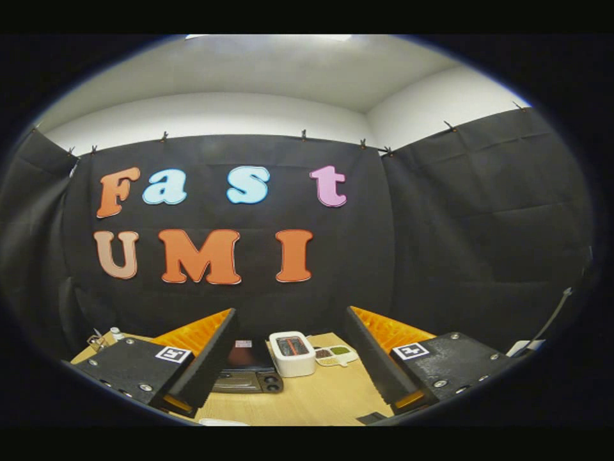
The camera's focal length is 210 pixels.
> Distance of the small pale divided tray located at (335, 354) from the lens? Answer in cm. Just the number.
65.6
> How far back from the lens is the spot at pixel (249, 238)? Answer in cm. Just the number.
91.4
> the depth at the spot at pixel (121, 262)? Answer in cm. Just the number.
71.5
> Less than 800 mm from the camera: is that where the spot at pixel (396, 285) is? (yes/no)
No
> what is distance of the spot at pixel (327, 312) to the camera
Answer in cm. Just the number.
98.3
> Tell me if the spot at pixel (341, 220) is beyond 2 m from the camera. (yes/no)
No
